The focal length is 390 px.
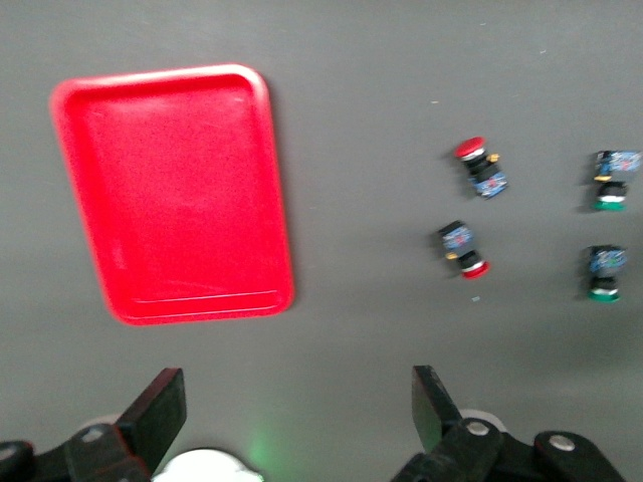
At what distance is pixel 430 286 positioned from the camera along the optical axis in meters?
0.571

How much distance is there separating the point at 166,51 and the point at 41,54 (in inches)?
6.08

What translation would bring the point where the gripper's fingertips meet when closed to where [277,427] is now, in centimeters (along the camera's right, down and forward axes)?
(-6.8, 24.1, 48.2)

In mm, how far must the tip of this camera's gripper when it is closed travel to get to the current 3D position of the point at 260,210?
396

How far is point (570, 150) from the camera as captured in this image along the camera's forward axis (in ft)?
1.681

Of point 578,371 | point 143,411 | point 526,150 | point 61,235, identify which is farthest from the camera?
point 578,371

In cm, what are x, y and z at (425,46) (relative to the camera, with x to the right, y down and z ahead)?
(12.4, -24.5, 47.7)

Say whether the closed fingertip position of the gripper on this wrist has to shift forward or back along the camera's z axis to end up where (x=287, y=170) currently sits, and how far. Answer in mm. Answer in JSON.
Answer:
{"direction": "forward", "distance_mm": 356}

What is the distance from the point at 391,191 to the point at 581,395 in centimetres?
46.5

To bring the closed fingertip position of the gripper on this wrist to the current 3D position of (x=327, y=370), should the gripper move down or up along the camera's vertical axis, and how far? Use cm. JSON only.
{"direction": "down", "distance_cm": 13.4}

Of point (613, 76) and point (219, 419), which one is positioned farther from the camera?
point (219, 419)

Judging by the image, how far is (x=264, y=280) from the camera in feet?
1.861

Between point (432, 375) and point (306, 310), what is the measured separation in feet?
1.479

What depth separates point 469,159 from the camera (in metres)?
0.491

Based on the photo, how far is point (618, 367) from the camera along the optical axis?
0.611 meters

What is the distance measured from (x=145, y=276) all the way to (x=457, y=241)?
0.446 meters

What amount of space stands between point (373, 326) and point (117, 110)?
462mm

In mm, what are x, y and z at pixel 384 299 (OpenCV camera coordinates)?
(88, 81, 577)

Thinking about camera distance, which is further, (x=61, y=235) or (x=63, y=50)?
(x=61, y=235)

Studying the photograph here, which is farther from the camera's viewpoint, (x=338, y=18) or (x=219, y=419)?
(x=219, y=419)

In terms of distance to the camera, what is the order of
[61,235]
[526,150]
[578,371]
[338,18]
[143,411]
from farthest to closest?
[578,371]
[61,235]
[526,150]
[338,18]
[143,411]

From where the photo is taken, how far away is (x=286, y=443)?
2.151ft

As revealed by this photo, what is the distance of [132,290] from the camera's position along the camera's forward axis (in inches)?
22.48

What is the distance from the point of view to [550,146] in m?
0.511

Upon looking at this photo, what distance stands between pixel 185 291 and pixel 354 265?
25.1 cm

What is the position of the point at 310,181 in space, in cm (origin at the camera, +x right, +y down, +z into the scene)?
(-1.8, -8.6, 52.5)

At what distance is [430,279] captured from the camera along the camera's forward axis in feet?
1.862
